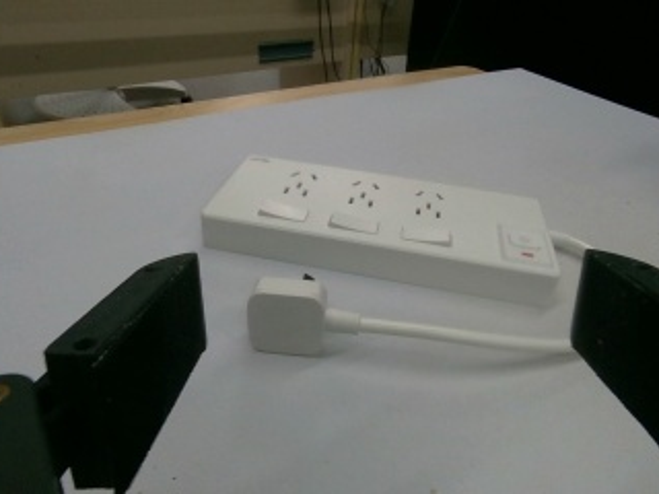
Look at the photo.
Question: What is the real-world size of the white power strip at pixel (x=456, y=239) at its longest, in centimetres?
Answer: 20.9

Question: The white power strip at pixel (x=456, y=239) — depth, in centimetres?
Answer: 26.5

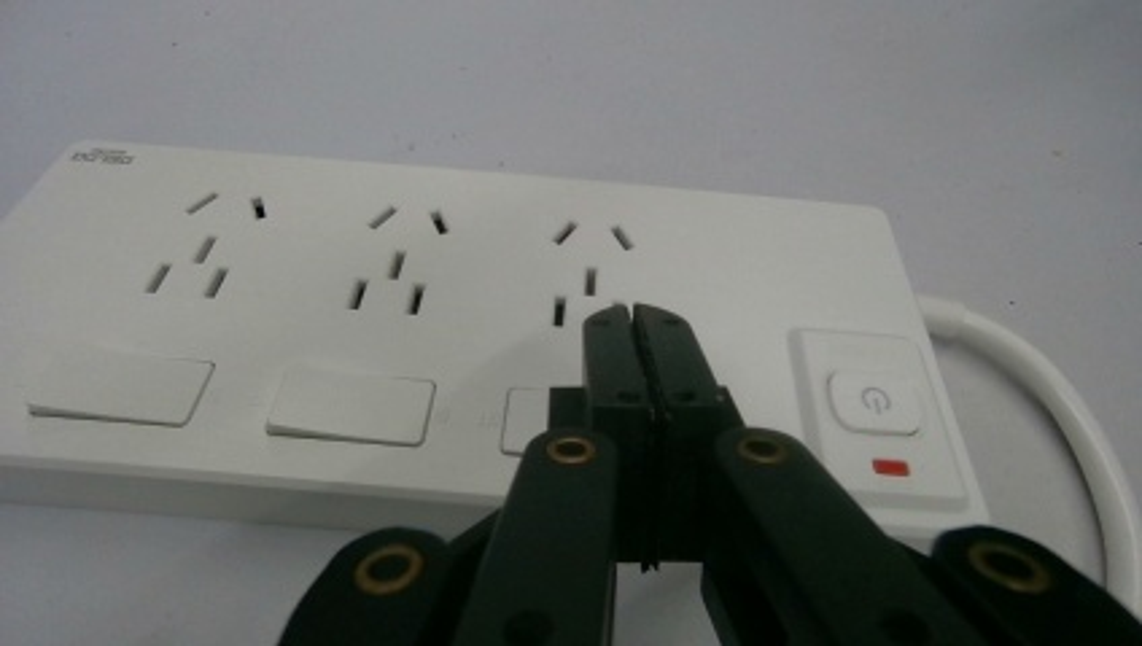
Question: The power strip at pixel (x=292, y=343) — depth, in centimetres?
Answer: 11.9

